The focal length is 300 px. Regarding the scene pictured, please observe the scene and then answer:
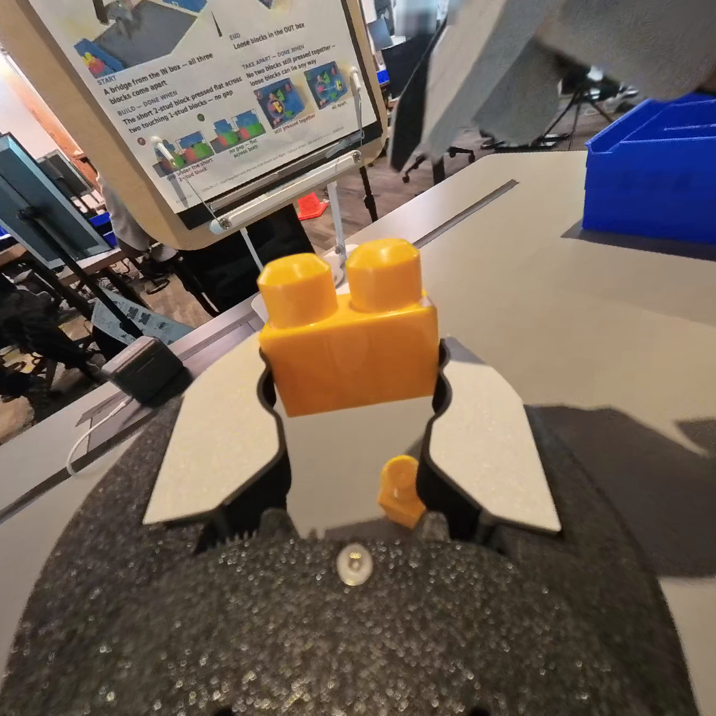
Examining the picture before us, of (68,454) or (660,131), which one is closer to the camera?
(68,454)

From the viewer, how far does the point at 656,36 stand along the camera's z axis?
69 millimetres

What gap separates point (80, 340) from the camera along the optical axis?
235.7 centimetres

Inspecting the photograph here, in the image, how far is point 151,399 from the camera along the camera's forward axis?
1.372 ft

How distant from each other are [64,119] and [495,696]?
17.69 inches

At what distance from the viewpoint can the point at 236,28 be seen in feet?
0.988

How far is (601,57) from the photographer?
0.075 m

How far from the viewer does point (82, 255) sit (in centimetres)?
95.1

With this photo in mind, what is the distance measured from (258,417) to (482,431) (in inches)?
2.38

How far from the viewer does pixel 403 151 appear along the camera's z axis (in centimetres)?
12.1

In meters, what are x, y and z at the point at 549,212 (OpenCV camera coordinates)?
(0.291, -0.220, 0.455)

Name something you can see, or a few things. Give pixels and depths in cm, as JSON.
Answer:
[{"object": "matte grey tabletop", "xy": [542, 309], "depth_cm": 32.2}, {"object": "glossy orange block", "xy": [350, 356], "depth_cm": 11.0}]

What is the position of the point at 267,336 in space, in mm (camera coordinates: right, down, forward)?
(-32, -7, 106)

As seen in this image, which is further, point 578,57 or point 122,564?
point 578,57

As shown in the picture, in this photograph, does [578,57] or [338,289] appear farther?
[338,289]

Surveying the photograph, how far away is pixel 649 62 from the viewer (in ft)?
0.233

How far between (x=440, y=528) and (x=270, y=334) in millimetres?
79

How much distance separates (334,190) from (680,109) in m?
0.470
